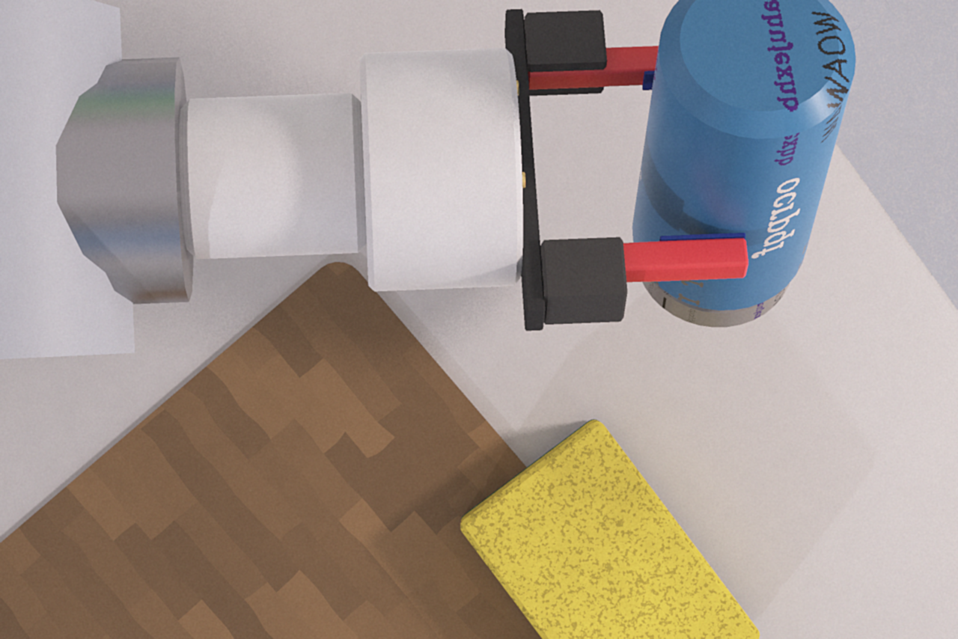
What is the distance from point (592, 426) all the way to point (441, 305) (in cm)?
8.0

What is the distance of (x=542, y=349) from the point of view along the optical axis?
104.6 centimetres

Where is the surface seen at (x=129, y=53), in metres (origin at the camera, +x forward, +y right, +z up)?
(1.047, -0.135, 0.103)

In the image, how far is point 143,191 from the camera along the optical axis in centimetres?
84.2

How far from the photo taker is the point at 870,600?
1.046m

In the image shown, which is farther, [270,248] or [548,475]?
[548,475]

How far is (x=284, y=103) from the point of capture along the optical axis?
86.9 centimetres

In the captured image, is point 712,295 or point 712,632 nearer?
point 712,295

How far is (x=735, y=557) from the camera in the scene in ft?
3.431

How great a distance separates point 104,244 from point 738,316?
0.224 meters

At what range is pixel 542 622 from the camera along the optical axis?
3.317ft

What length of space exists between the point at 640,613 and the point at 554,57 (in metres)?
0.231

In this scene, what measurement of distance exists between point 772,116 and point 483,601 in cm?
29.7

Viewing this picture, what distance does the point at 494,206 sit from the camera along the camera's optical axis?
0.849 m

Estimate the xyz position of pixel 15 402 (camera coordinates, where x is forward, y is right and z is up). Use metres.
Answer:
(1.046, -0.179, -0.032)

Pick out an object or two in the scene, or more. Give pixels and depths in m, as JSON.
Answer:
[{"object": "jar", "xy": [742, 142], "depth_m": 0.820}]

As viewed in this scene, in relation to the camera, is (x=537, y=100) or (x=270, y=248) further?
(x=537, y=100)

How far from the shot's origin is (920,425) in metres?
1.046
